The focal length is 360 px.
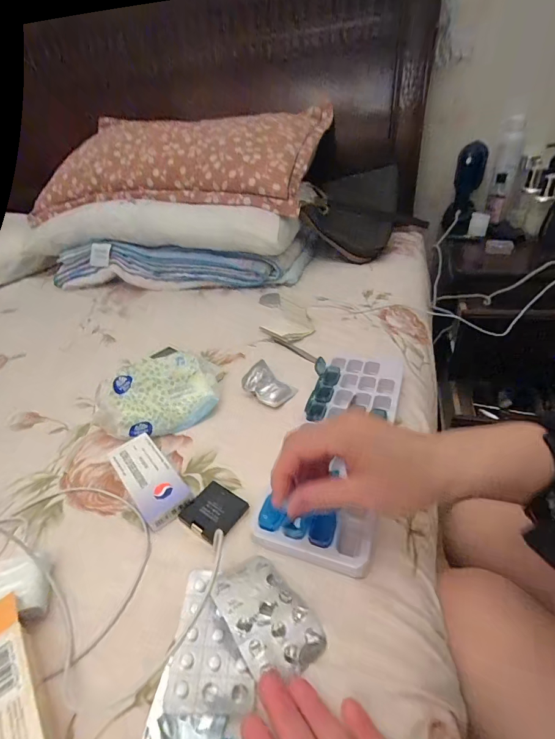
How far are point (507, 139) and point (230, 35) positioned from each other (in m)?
0.759

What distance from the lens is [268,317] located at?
652 millimetres

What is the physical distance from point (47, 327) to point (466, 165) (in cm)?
107.4

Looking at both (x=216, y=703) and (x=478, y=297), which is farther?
(x=478, y=297)

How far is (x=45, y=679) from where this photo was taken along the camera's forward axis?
0.806 ft

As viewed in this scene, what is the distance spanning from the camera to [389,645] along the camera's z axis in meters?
0.254

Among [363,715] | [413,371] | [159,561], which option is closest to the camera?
[363,715]

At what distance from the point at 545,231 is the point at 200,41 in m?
1.043

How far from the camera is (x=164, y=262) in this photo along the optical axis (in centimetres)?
79.8

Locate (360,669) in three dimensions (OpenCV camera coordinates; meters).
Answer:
(0.055, 0.199, 0.240)

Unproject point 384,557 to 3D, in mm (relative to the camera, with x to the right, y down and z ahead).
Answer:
(89, 156, 300)

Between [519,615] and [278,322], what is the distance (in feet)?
1.577

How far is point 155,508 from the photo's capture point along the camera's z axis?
0.333m

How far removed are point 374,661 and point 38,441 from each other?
418 millimetres

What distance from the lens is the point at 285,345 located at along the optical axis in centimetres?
57.7

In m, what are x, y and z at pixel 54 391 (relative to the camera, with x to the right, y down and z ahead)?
(-0.327, 0.033, 0.529)

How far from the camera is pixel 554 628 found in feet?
0.981

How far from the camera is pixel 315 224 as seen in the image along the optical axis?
809 mm

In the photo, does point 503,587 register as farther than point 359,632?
Yes

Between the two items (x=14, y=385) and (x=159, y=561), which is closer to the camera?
(x=159, y=561)

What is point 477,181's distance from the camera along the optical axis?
3.137ft

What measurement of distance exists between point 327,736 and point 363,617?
73 millimetres

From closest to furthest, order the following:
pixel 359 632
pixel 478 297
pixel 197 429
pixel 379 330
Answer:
pixel 359 632, pixel 197 429, pixel 379 330, pixel 478 297
